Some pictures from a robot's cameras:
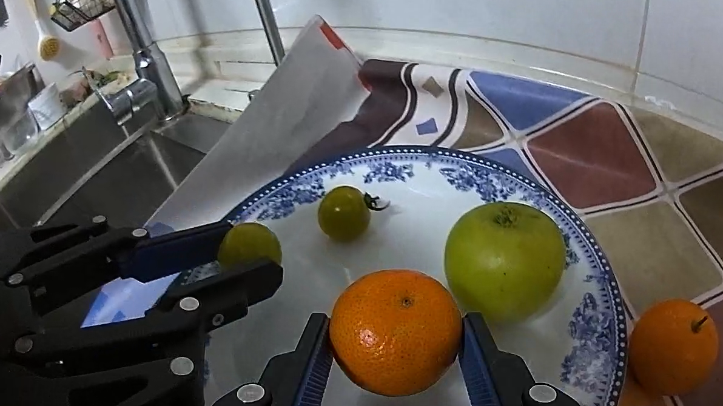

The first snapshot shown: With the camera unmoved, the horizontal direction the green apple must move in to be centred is left.
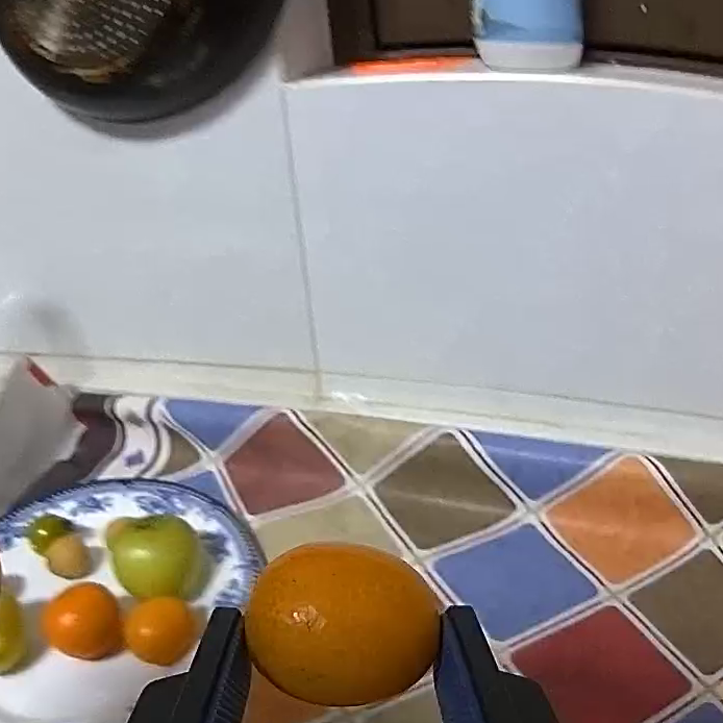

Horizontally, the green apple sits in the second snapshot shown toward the left.
